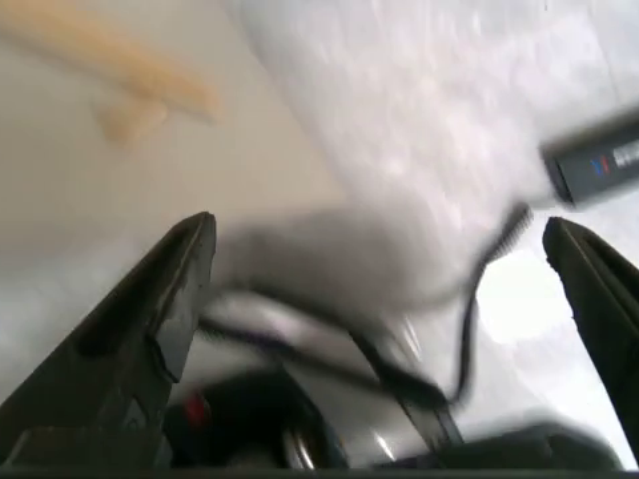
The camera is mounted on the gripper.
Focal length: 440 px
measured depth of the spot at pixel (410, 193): 0.704 m
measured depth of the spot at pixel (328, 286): 0.762 m
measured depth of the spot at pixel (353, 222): 0.746 m
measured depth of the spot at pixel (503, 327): 0.721 m
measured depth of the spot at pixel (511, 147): 0.706 m
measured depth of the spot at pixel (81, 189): 0.824 m
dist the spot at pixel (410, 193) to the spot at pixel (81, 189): 0.589 m
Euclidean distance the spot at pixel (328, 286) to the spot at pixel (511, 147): 0.389 m
